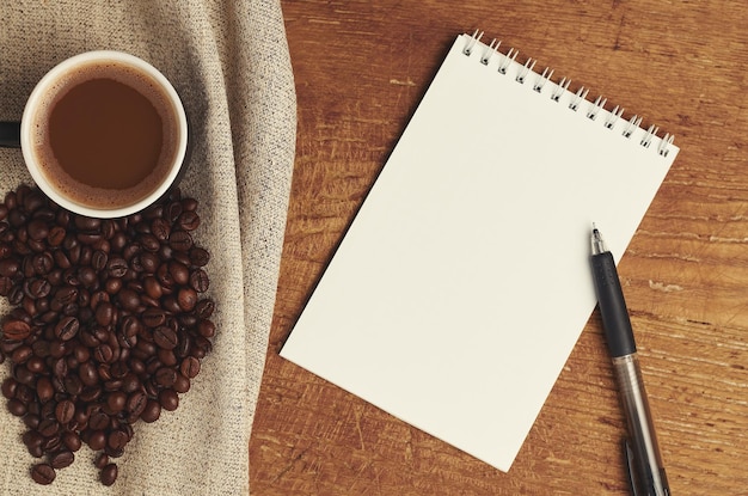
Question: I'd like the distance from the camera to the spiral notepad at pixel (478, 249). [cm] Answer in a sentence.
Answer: The estimated depth of the spiral notepad at pixel (478, 249) from the camera is 49.0 centimeters.

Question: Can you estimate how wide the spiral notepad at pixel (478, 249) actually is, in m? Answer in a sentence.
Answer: The span of the spiral notepad at pixel (478, 249) from edge to edge is 0.099 meters.

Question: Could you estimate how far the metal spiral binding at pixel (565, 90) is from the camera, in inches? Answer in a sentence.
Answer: The distance between the lens and the metal spiral binding at pixel (565, 90) is 19.2 inches.

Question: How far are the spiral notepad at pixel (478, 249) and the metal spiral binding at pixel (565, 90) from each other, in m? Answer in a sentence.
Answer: Measured in 3D, the distance from the spiral notepad at pixel (478, 249) to the metal spiral binding at pixel (565, 90) is 0.071 meters.

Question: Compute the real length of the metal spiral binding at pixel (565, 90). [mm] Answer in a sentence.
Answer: Tip to tip, the metal spiral binding at pixel (565, 90) measures about 89 millimeters.

